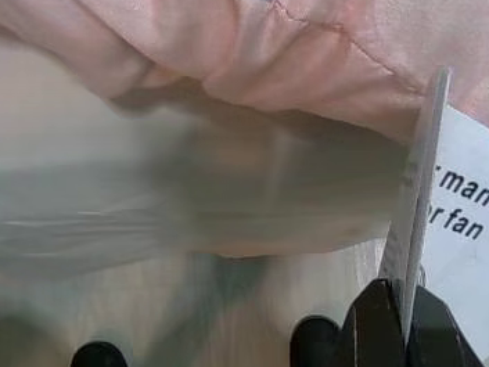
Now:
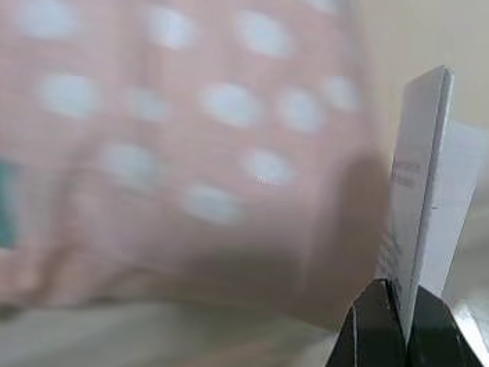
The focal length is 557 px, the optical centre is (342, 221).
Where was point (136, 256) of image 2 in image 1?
[407, 63]
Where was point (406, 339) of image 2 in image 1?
on the gripper
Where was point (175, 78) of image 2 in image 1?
out of view
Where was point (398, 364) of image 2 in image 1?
on the gripper
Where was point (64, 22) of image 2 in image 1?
out of view
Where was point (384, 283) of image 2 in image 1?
on the gripper
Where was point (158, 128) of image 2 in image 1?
out of view
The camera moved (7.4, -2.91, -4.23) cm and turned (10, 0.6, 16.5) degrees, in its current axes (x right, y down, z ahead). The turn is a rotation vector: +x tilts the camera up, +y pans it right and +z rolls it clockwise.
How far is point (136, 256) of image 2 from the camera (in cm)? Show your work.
In image 1: (407, 63)
Lens distortion: small
With the camera's turn undone = (407, 63) rotated by (-10, -0.6, -16.5) degrees = (367, 152)
Parallax in x = 367 − 136 = 231 px
Pixels from centre = 367 − 342 = 25 px
Depth = (focal length × move right − pixels from centre × move ahead) / parallax = (557 × 7.4 − 25 × (-4.23)) / 231 = (4121.8 − (-105.75)) / 231 = 4227.55 / 231 = 18.3 cm
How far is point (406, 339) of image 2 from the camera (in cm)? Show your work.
In image 1: it moves with the camera, so can't triangulate
Depth ≈ 8.6 cm
